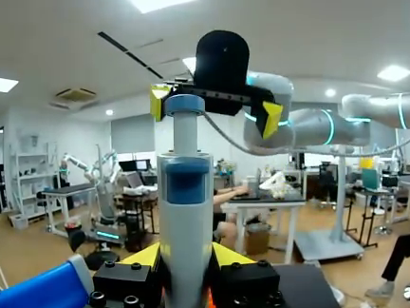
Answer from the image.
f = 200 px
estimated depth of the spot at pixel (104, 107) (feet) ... 15
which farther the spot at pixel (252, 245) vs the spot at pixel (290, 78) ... spot at pixel (290, 78)
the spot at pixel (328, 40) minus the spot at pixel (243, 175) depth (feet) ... -11
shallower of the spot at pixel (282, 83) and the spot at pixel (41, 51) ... spot at pixel (282, 83)
